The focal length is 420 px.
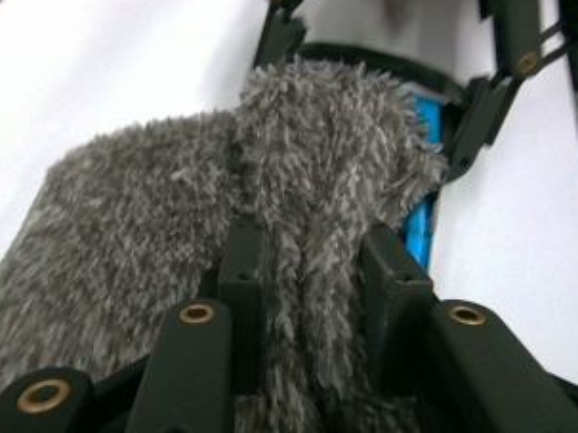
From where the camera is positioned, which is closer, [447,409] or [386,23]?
[447,409]

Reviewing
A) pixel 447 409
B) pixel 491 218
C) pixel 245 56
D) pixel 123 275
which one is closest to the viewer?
pixel 447 409

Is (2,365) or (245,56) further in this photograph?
(245,56)

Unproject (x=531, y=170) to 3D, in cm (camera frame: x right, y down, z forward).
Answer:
(10.2, -1.9, 17.9)

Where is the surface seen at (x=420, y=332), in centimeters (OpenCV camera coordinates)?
(2.3, 2.1, 7.5)

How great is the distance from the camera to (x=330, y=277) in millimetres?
86

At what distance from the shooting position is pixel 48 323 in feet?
0.327

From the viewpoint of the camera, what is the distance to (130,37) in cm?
19.5

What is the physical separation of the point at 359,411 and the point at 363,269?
2.7 cm

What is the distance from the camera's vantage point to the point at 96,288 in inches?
4.13

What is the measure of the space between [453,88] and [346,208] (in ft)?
0.282

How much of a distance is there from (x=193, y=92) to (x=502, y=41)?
0.121 metres

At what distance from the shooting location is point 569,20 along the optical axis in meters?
0.137

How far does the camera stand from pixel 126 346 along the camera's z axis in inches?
3.86

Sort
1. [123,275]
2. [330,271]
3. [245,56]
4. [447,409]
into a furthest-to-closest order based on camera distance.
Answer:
[245,56], [123,275], [330,271], [447,409]

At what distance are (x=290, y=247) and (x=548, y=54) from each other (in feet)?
0.390

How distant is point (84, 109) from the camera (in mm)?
175

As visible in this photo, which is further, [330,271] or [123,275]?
[123,275]

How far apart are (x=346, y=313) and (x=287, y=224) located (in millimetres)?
24

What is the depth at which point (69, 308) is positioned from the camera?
0.334ft

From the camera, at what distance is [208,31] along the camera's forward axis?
0.661ft

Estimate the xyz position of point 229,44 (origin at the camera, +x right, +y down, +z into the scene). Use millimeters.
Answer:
(-29, -83, 198)

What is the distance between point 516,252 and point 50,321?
159 millimetres
